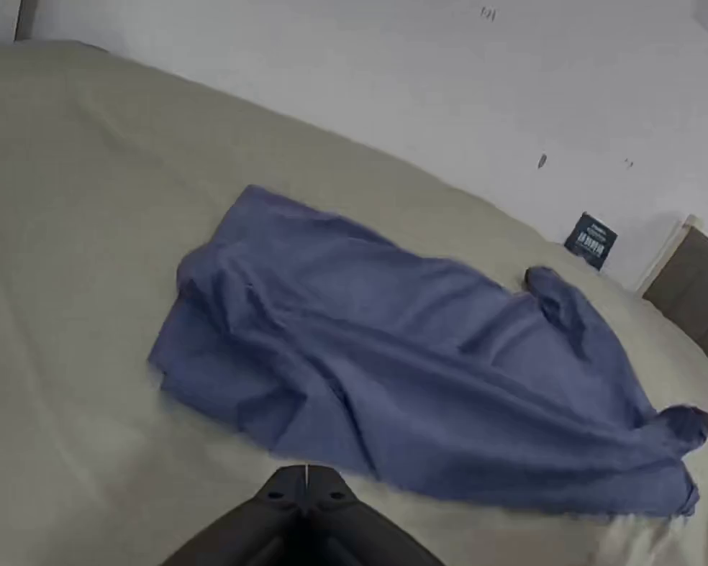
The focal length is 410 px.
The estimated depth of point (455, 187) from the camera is 1074 millimeters.
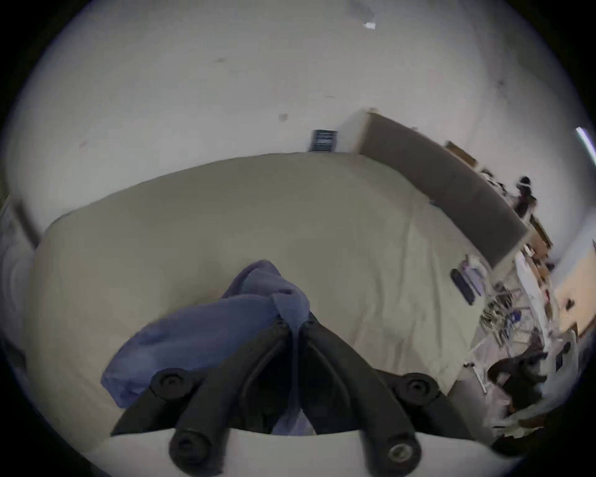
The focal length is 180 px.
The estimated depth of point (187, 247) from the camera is 375 millimeters.
